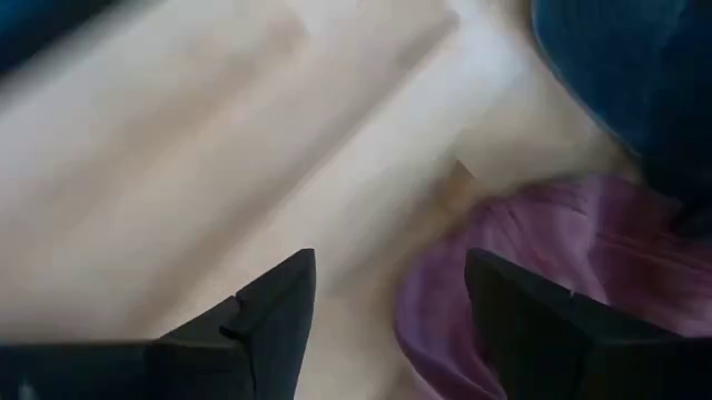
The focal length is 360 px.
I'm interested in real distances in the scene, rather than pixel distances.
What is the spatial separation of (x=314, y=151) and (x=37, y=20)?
4.12 inches

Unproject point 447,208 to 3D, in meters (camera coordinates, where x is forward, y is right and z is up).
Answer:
(0.173, 0.041, -0.004)

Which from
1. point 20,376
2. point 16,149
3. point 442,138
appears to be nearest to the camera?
point 20,376

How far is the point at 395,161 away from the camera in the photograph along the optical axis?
0.17m

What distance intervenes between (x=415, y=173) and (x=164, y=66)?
0.367ft

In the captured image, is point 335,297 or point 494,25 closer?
point 335,297

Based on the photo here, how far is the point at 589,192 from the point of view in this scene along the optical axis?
0.610 feet

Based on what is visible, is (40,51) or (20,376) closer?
(20,376)

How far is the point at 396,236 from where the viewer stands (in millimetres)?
163

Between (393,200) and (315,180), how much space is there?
3.7 cm

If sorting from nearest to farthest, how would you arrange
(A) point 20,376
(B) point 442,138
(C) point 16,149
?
(A) point 20,376 → (C) point 16,149 → (B) point 442,138

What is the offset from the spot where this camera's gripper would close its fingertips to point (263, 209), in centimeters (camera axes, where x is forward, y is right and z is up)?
(3.6, -5.0, 1.5)

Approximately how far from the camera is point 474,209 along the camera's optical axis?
17.7cm

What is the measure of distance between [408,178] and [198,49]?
102 millimetres

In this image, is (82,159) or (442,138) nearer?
(82,159)

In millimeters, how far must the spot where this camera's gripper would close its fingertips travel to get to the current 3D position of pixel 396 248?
54

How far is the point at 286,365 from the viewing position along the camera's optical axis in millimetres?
77

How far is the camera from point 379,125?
0.16 m

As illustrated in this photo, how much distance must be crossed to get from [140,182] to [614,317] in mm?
146

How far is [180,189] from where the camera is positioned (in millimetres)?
135

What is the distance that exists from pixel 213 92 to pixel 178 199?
0.143 feet

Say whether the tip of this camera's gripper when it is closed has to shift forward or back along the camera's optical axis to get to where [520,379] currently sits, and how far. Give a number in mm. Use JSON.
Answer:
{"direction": "back", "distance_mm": 31}

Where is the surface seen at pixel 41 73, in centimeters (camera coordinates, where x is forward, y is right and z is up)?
(12.2, -11.0, 4.3)

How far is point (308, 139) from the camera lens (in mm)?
152

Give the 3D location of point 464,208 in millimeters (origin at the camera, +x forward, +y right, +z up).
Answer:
(176, 50, -4)

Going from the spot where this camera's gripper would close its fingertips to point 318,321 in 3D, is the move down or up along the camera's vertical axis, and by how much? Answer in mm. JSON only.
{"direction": "down", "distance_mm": 32}

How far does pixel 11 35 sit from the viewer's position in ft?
0.40
